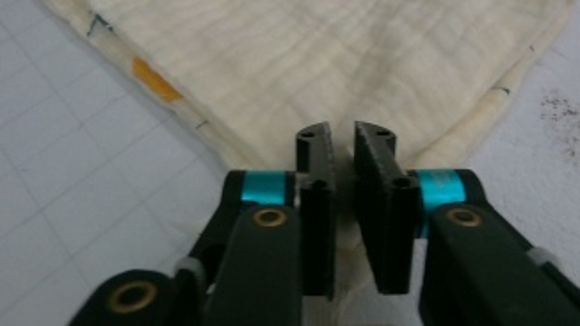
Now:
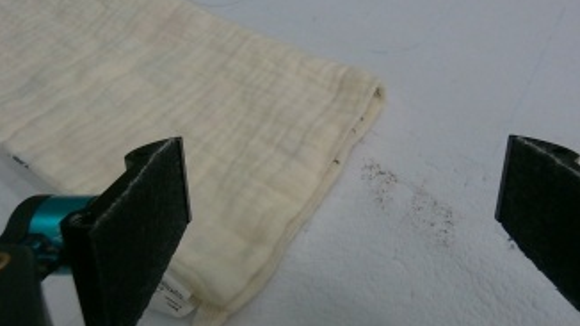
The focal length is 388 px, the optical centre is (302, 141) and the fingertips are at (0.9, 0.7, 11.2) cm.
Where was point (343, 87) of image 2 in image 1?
out of view
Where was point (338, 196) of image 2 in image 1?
[507, 140]
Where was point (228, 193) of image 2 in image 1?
[358, 97]
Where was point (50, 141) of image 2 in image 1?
[139, 1]
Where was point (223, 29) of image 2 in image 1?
out of view
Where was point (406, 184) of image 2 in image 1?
out of view
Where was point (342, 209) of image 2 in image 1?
[514, 159]
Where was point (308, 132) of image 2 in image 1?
[474, 27]
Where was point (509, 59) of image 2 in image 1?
out of view
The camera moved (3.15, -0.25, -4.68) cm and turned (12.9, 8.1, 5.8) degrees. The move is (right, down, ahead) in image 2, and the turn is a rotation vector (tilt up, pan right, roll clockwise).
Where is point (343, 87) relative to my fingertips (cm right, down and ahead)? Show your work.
In image 1: out of view, so can't triangulate
Depth ≈ 22.0 cm
Right of the camera = (x - centre x) × depth / focal length = (343 - 302) × 22.0 / 388 = 2.3 cm
Down from the camera = (y - centre y) × depth / focal length = (87 - 141) × 22.0 / 388 = -3.1 cm
Offset = (right, down, depth) - fingertips = (2.3, -3.1, 22.0) - (0.9, 0.7, 11.2) = (1.4, -3.8, 10.8) cm
Would the fingertips close on that exact spot? no
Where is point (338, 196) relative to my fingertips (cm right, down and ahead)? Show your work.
In image 1: (507, 140)
Lens distortion: small
Corrected for the turn = (507, 140) rotated by (-12.9, -8.1, -5.8) degrees = (448, 209)
Parallax in x = 448 - 338 = 110 px
Pixels from centre = 448 - 302 = 146 px
Depth = (focal length × move right - pixels from centre × move ahead) / parallax = (388 × 3.15 - 146 × (-4.68)) / 110 = (1222.2 - (-683.28)) / 110 = 1905.48 / 110 = 17.3 cm
Right of the camera = (x - centre x) × depth / focal length = (338 - 302) × 17.3 / 388 = 1.6 cm
Down from the camera = (y - centre y) × depth / focal length = (196 - 141) × 17.3 / 388 = 2.5 cm
Offset = (right, down, depth) - fingertips = (1.6, 2.5, 17.3) - (0.9, 0.7, 11.2) = (0.7, 1.8, 6.1) cm
Would the fingertips close on that exact spot? no
